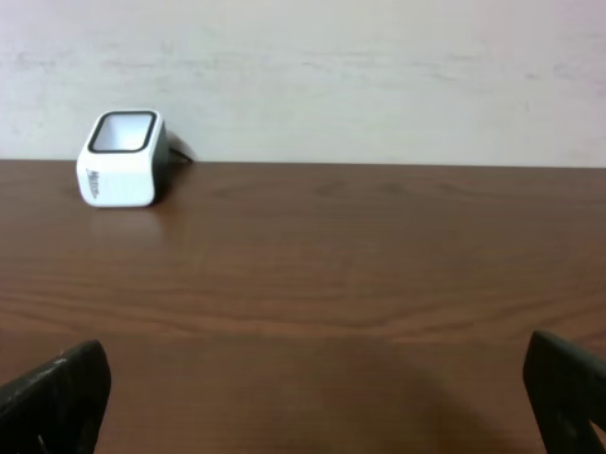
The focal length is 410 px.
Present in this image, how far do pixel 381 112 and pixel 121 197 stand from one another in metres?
0.359

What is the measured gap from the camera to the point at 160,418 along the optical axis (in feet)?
0.871

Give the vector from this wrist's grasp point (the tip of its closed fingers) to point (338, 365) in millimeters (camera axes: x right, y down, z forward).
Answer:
(26, 67, 206)

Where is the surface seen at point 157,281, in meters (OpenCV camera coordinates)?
(-0.135, 0.051, 0.383)

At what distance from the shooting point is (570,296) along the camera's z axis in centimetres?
36.1

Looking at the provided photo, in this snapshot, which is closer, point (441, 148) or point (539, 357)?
point (539, 357)

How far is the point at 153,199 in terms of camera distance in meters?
0.496

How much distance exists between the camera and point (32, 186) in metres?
0.552

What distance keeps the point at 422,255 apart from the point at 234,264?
0.190m

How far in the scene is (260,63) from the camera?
54.5cm

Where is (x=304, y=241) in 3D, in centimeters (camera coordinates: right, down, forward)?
(0.2, 1.5, 43.7)

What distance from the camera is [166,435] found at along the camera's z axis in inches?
10.05

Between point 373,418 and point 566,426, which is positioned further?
point 373,418

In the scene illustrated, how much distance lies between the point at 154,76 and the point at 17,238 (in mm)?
270

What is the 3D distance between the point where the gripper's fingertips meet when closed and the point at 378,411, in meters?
0.200

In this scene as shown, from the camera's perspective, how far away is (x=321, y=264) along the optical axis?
0.404m

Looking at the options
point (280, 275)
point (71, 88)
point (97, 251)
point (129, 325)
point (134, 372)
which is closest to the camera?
point (134, 372)

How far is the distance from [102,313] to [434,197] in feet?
1.306

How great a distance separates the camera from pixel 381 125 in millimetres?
580

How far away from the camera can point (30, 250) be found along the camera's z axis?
0.425m

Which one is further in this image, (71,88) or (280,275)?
(71,88)

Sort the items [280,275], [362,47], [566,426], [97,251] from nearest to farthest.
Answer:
[566,426] < [280,275] < [97,251] < [362,47]

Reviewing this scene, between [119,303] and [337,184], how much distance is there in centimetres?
31.1

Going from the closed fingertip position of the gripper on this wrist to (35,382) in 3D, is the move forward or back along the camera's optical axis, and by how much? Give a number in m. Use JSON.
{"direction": "back", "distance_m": 0.023}

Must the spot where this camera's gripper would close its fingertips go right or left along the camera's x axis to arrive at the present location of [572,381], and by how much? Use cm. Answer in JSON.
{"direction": "right", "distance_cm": 5.2}

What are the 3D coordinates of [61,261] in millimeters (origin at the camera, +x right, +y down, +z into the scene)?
(-240, 34, 408)

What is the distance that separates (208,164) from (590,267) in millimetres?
494
